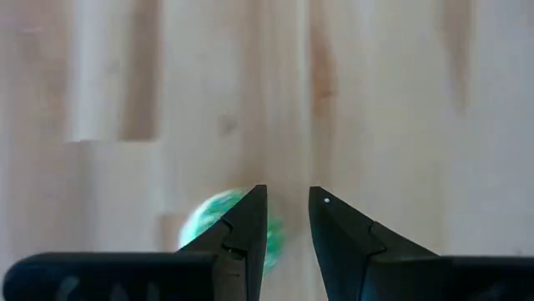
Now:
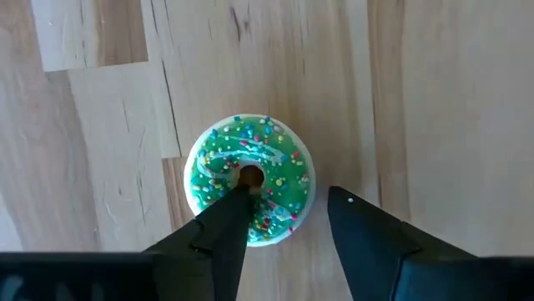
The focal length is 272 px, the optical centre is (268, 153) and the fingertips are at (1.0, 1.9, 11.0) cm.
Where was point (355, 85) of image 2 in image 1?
[301, 170]
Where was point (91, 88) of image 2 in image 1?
[109, 157]
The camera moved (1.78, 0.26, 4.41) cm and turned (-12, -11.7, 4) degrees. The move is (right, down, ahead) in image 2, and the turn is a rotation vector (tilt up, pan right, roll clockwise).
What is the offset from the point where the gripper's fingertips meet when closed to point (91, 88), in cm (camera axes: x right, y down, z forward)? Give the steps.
Same point in image 1: (109, 157)
Lens distortion: small
Without the rotation = (109, 157) rotated by (12, 11.7, -4) degrees = (174, 110)
Shift in x = 174 - 91 = 83 px
Pixels from centre = 174 - 268 = -94 px
Depth = (focal length * move right - pixels from centre * move ahead) / shift = (272 * 1.78 - (-94) * 4.41) / 83 = (484.16 - (-414.54)) / 83 = 898.7 / 83 = 10.8 cm
Right of the camera: about -7.2 cm
Down from the camera: about -2.6 cm
From the fingertips = (right, down, depth) - fingertips = (-7.2, -2.6, 10.8) - (1.0, 1.9, 11.0) = (-8.2, -4.5, -0.2) cm
Is that point where the fingertips would close? no
